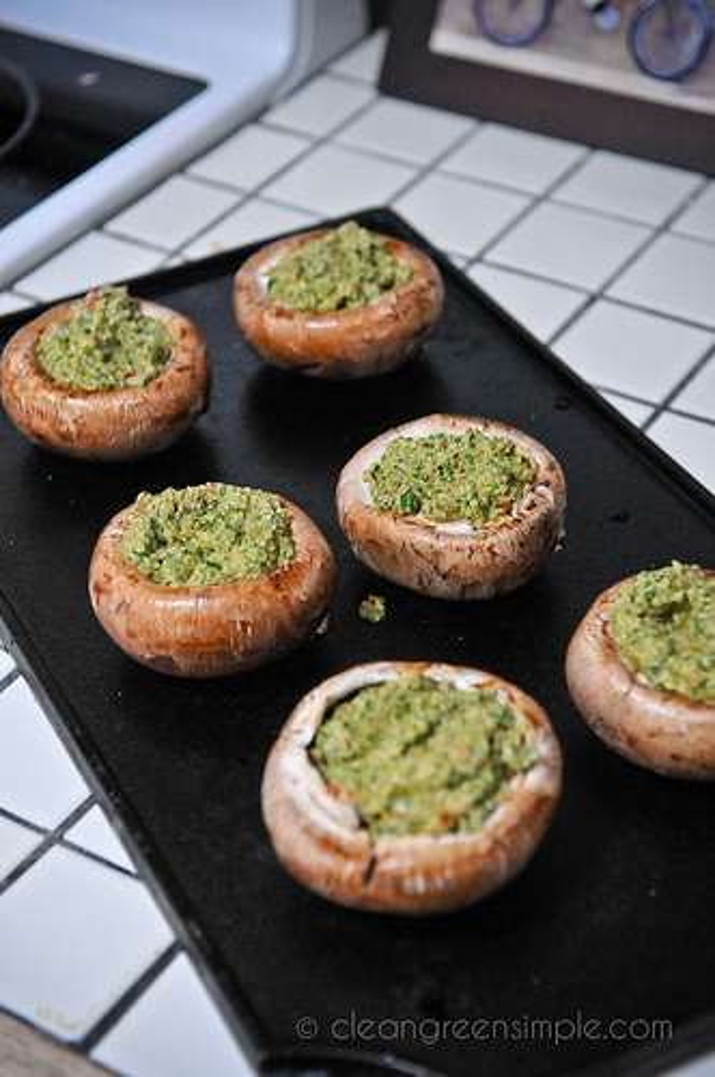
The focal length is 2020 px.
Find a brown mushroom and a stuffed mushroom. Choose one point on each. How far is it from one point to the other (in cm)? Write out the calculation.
Brown mushroom: pixel (410, 856), depth ≈ 40.0 cm
Stuffed mushroom: pixel (410, 787), depth ≈ 40.8 cm
Difference across the image ≈ 1.3 cm
Depth difference = 40.8 − 40.0 = 0.8 cm
Straight-line distance = √(difference across the image² + depth difference²) = √(1.3² + 0.8²) = 1.5 cm
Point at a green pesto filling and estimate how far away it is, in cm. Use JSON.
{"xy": [423, 754], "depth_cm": 41.2}
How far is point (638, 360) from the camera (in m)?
0.581
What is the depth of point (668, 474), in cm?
51.2
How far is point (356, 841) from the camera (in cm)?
40.3
